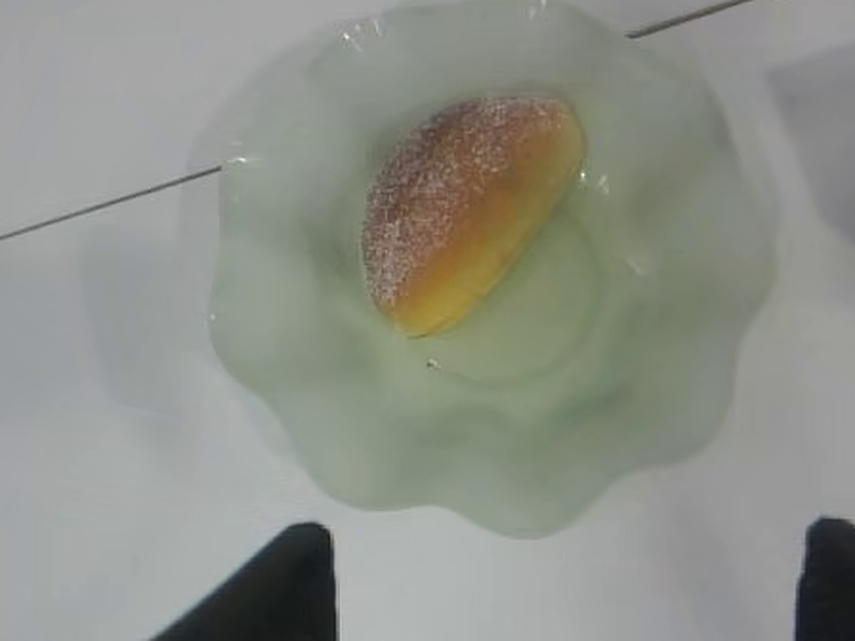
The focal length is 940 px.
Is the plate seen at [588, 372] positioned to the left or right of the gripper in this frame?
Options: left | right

right

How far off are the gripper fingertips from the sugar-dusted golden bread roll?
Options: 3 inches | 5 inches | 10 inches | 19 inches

10 inches

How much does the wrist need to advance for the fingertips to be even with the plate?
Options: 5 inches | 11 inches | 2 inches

11 inches

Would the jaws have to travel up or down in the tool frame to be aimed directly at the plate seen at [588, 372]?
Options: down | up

down

